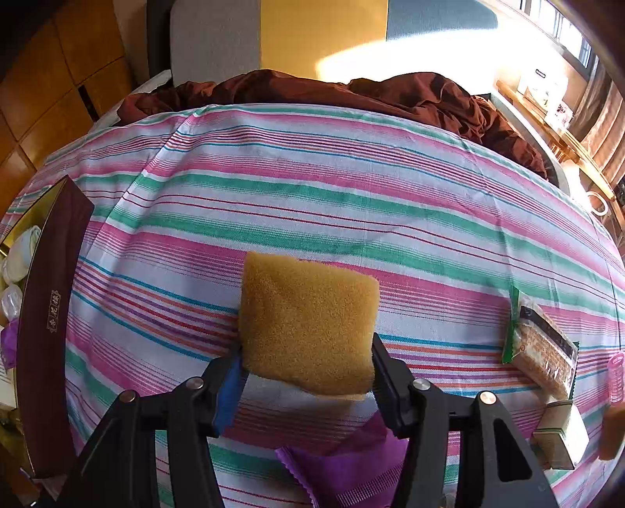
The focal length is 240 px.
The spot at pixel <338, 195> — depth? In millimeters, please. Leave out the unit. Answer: 172
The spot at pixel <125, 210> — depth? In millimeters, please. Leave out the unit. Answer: 174
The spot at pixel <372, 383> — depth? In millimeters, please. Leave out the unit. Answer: 89
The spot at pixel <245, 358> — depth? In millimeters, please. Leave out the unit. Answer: 94
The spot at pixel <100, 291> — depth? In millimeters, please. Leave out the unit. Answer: 143
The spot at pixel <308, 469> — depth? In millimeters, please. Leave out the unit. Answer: 76
